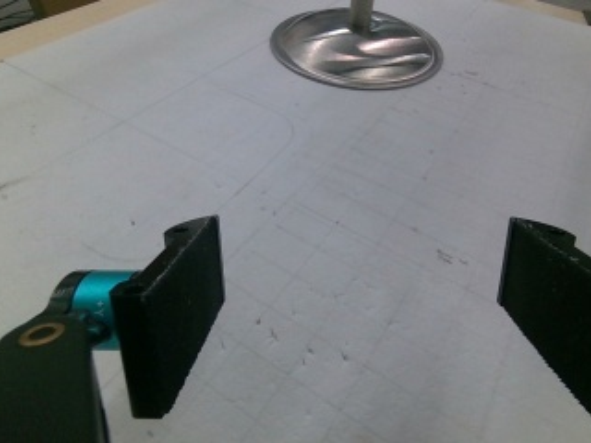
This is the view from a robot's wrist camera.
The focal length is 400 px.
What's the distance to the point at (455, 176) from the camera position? Somewhere near 23.7 centimetres.
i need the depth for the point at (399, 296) It's roughly 18.0 centimetres from the lens.
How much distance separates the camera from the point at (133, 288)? About 7.3 centimetres from the camera.
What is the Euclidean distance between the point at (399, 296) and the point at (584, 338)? About 11.0 centimetres apart.
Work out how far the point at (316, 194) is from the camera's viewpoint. Looks like 22.4 centimetres.
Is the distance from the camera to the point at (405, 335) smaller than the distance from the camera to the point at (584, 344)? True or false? False.
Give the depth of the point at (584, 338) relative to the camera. It's about 7.1 centimetres away.
